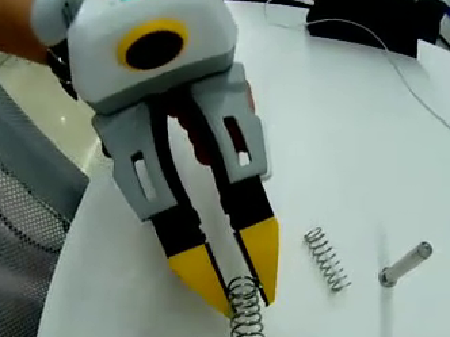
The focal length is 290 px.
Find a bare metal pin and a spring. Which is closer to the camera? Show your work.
Bare metal pin: pixel (422, 252), depth ≈ 16.0 cm
Spring: pixel (319, 245), depth ≈ 21.3 cm
Compare the depths: 16.0 < 21.3
Closer to the camera: bare metal pin
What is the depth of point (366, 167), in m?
0.270
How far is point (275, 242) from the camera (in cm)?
14.4
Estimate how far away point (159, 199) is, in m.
0.135
